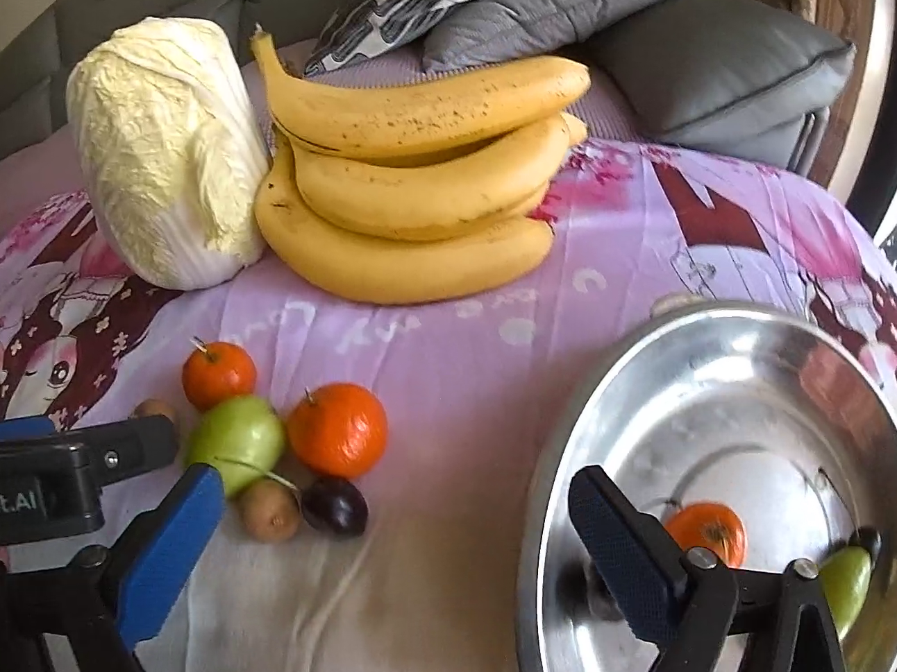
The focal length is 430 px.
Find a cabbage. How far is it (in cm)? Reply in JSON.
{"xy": [163, 152], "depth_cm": 16.4}
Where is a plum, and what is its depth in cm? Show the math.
Pixel: (340, 506)
Endpoints: (301, 492), (368, 519)
Apparent size = √((368 - 301)² + (519 - 492)²) = 72 px
Real size ≈ 2.7 cm
Distance = focal length × real size / apparent size = 430 × 2.7 / 72 = 16.1 cm
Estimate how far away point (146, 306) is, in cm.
26.3
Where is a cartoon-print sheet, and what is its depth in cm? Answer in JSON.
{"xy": [455, 617], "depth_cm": 13.3}
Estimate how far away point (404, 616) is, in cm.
13.6
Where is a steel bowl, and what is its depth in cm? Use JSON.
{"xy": [593, 409], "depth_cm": 14.5}
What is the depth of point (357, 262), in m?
0.220
